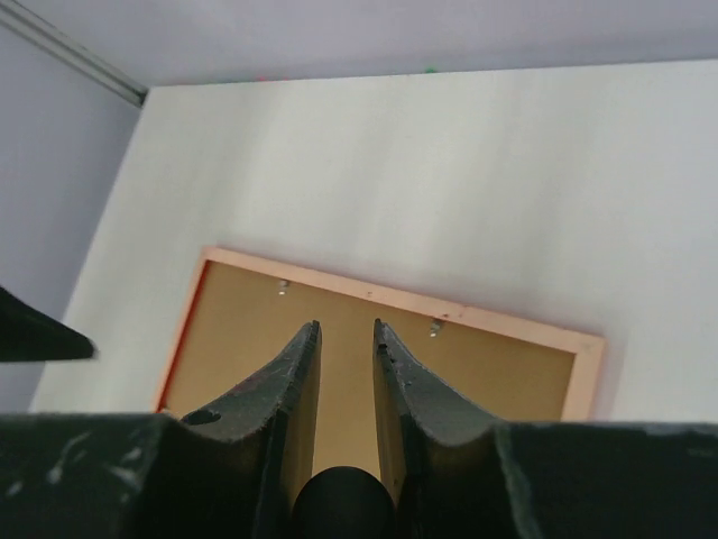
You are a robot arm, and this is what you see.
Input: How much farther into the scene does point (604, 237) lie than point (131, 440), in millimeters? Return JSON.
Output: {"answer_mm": 297}
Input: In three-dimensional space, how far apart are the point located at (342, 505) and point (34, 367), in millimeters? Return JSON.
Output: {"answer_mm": 832}
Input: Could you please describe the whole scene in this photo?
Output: A black gripper is seen from above, pointing towards a white surface. On the surface is a brown panel with a pale wooden frame and small metallic pieces near its inner edge. A blurry dark shape comes in from the left side.
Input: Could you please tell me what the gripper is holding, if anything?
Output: It doesn't appear to hold anything.
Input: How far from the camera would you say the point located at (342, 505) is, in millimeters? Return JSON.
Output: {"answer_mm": 86}
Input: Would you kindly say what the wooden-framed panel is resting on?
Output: The wooden-framed panel is on the white surface.
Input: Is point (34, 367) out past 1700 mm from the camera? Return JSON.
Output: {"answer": false}
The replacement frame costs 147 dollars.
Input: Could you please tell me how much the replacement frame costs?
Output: 147 dollars
